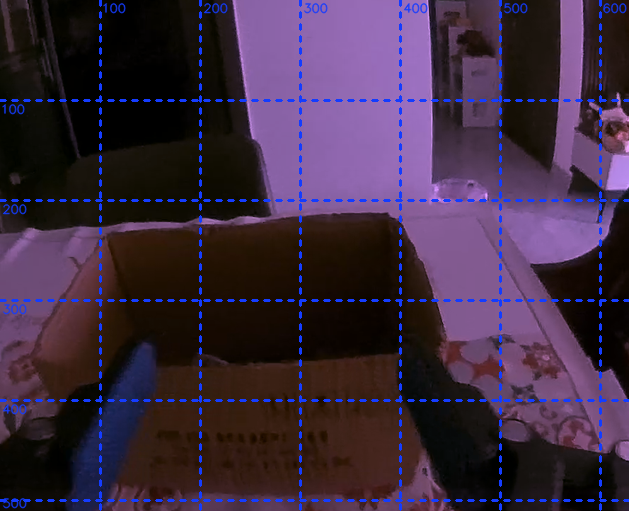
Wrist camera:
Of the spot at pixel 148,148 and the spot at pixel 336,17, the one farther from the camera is the spot at pixel 336,17.
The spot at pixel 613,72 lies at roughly 185.7 centimetres from the camera.
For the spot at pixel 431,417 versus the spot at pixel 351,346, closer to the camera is the spot at pixel 431,417.
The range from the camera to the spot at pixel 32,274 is 55.9 centimetres.
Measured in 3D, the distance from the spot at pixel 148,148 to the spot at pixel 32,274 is 28.6 centimetres.
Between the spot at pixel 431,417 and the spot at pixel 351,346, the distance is 29.4 centimetres.
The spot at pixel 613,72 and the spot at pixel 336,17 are 178.4 centimetres apart.
